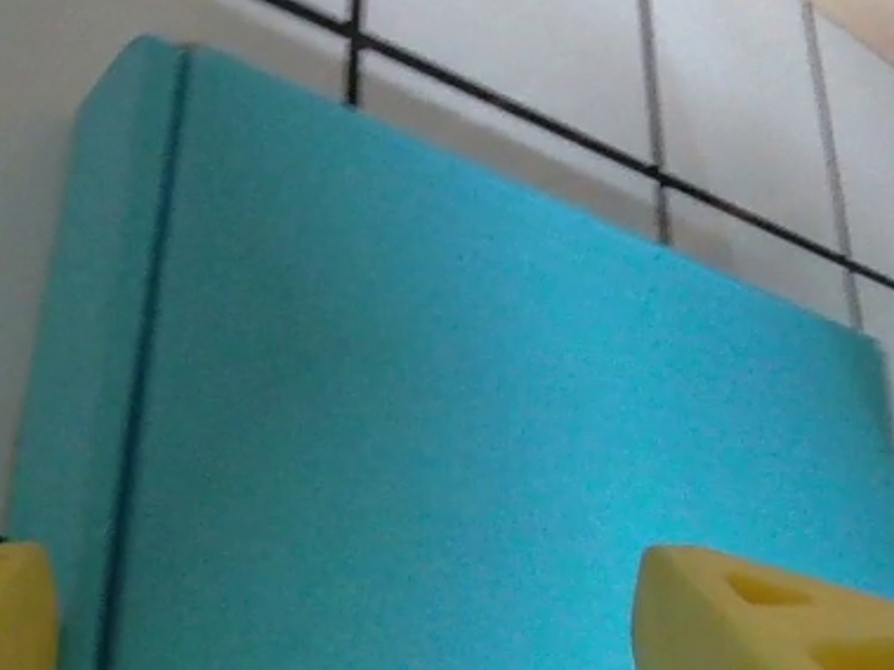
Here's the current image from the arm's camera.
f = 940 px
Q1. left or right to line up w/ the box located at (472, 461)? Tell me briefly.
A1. The lateral correction needed for the box located at (472, 461) is to the right.

